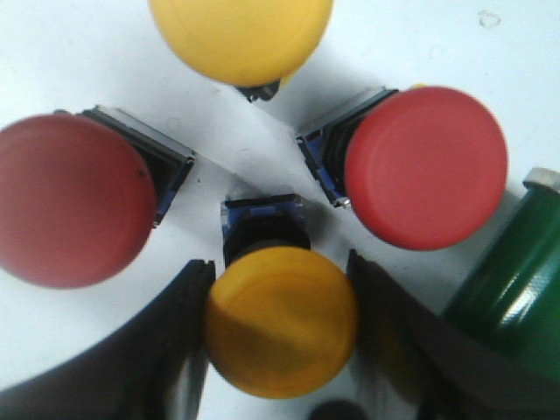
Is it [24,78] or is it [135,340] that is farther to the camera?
[24,78]

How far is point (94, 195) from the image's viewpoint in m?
0.092

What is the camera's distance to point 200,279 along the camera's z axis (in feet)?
0.358

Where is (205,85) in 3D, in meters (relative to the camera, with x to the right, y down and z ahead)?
(-0.029, -0.040, 0.163)

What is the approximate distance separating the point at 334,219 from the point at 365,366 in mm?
77

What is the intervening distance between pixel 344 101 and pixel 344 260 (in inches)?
2.60

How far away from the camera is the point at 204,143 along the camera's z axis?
0.167 metres

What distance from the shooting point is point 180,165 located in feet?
0.459

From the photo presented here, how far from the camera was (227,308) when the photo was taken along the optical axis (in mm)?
101

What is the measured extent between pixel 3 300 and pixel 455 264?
0.185 meters

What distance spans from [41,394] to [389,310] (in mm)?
66

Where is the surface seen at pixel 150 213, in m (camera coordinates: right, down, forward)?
(-0.029, 0.005, 0.096)

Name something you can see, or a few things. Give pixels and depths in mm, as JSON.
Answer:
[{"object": "green button", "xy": [508, 297], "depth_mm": 116}, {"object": "yellow button", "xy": [282, 321], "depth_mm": 102}, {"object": "red button", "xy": [71, 199], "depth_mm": 91}]

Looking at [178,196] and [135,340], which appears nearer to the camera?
[135,340]

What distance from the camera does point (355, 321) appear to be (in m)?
0.107

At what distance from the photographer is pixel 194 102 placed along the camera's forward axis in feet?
0.537

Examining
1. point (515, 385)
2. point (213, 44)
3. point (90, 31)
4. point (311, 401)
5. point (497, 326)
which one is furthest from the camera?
point (311, 401)

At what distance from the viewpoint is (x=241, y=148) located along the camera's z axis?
16.9 cm
